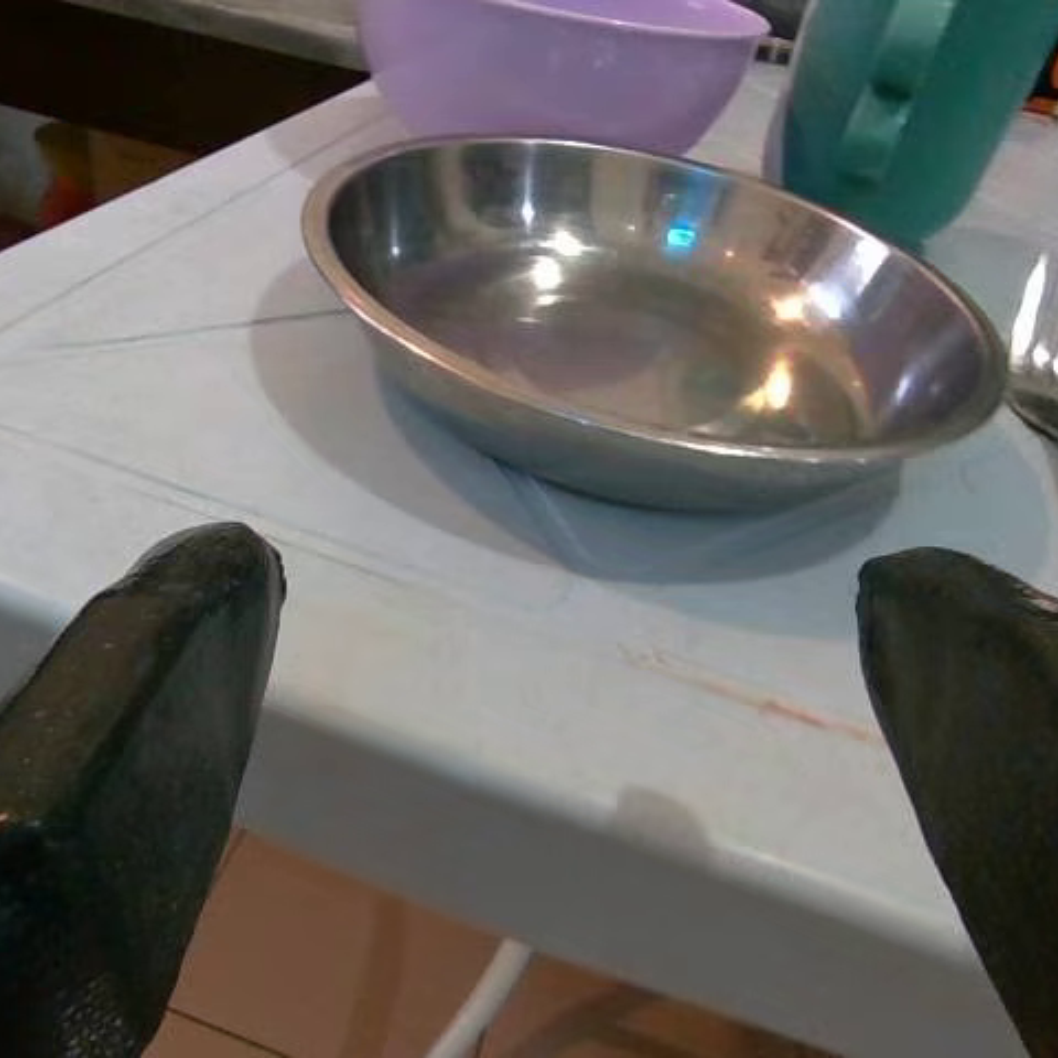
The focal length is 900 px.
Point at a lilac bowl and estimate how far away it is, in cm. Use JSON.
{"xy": [640, 76], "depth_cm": 26.4}
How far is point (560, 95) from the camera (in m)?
0.27
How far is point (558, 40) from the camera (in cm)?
26.2
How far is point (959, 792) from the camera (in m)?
0.08
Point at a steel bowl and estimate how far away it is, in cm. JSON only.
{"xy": [655, 331], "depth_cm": 24.7}
